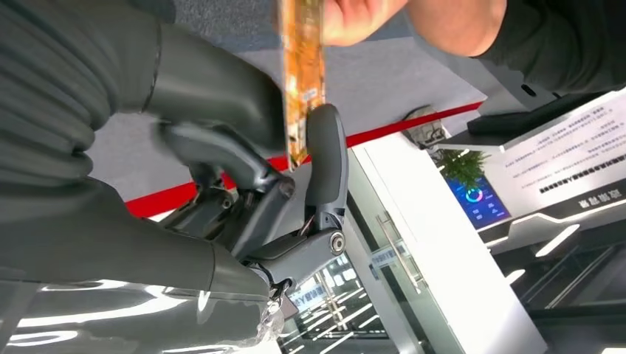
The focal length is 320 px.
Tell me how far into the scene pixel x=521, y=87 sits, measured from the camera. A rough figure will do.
The camera is 89cm from pixel x=521, y=87.
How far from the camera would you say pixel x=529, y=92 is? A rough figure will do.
I'd estimate 88cm.
